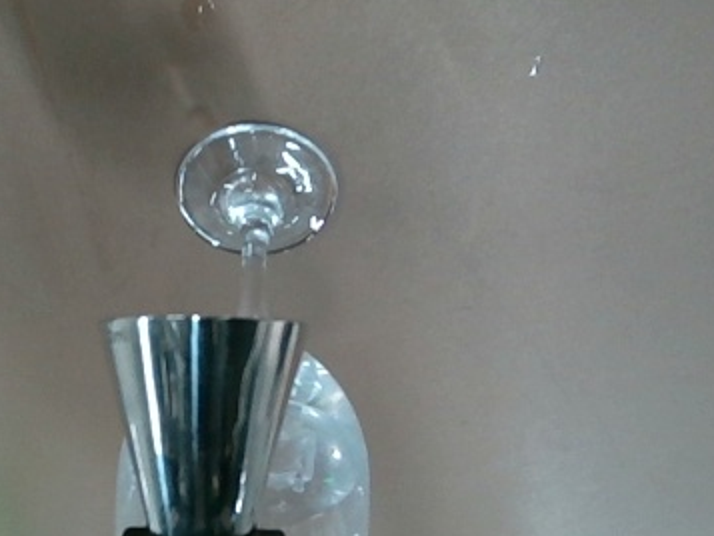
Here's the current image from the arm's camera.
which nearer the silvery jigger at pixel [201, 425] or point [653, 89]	The silvery jigger at pixel [201, 425].
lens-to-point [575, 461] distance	50.2 cm.
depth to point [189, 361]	13.3 cm.
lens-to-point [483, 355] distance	42.4 cm.
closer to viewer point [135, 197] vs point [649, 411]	Point [135, 197].
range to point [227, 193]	33.4 cm.
